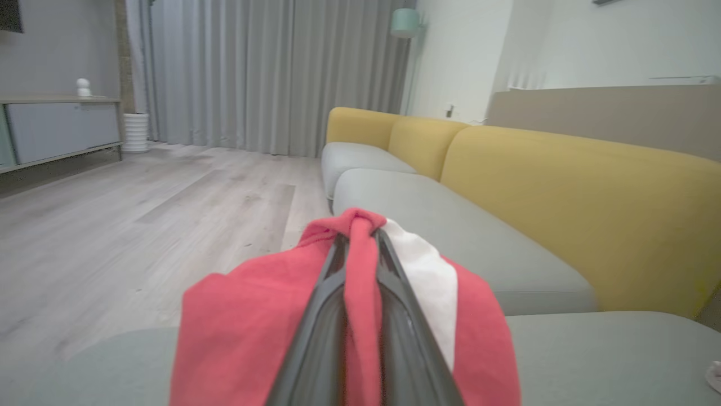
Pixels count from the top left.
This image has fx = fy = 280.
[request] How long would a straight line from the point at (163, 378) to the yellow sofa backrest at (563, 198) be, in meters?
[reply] 1.016 meters
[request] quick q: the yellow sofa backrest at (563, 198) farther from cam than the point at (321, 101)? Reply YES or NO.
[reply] NO
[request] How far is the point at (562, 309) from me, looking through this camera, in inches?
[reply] 24.1 inches
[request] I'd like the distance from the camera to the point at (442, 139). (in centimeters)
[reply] 163.8 centimeters
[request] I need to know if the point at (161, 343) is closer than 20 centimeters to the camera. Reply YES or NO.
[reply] NO
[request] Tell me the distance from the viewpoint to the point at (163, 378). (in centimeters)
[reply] 27.6 centimeters
